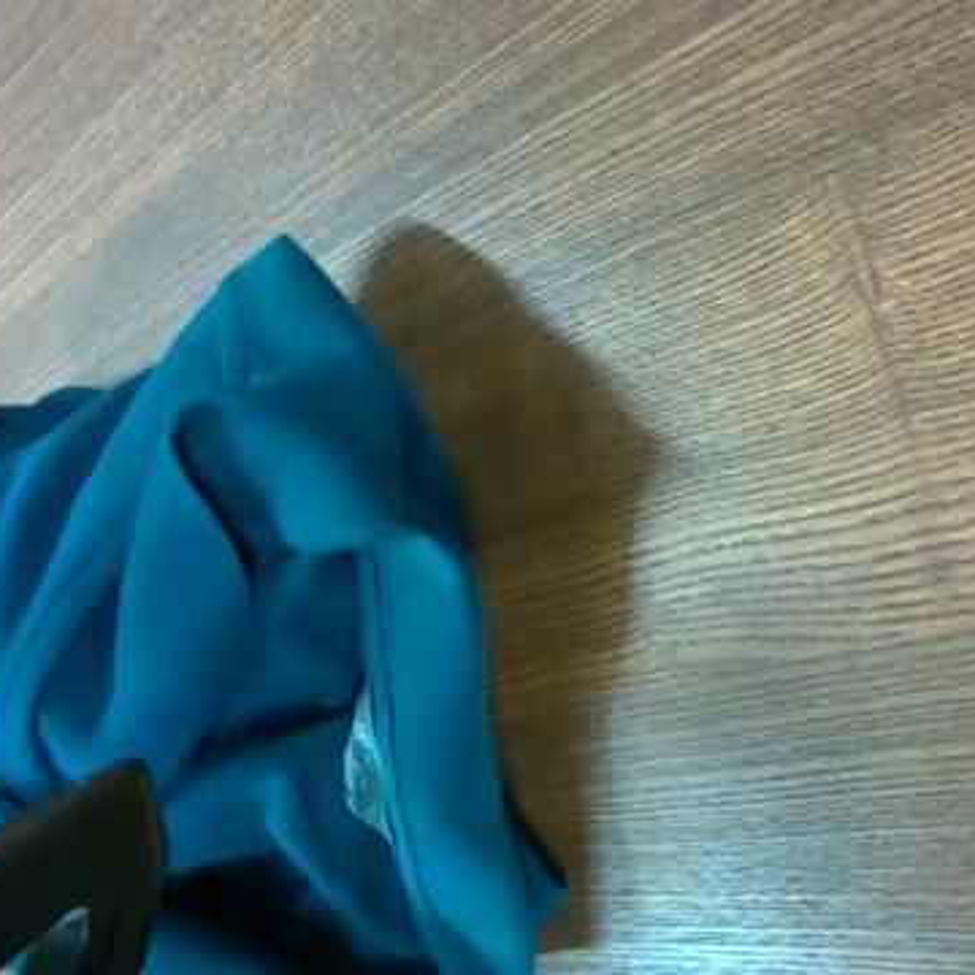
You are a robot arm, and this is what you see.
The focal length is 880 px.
remaining stroke from fingertips to the blue garment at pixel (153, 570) (millimetres): 111
the blue garment horizontal side vs hand: left
